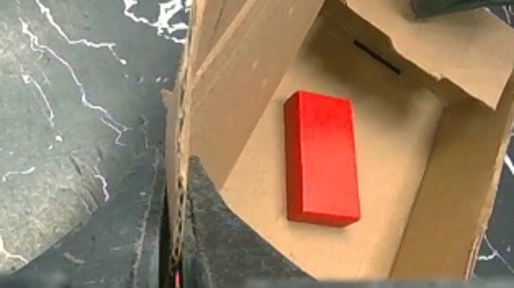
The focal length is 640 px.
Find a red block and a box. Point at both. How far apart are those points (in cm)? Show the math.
Red block: pixel (320, 121), depth ≈ 28.7 cm
Box: pixel (447, 117), depth ≈ 31.7 cm
Gap in the image plane ≈ 7.0 cm
Depth gap = 31.7 − 28.7 = 3.0 cm
Distance = √(gap in the image plane² + depth gap²) = √(7.0² + 3.0²) = 7.6 cm
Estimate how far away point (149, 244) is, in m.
0.092
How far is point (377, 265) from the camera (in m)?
0.282
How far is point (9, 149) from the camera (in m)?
0.258
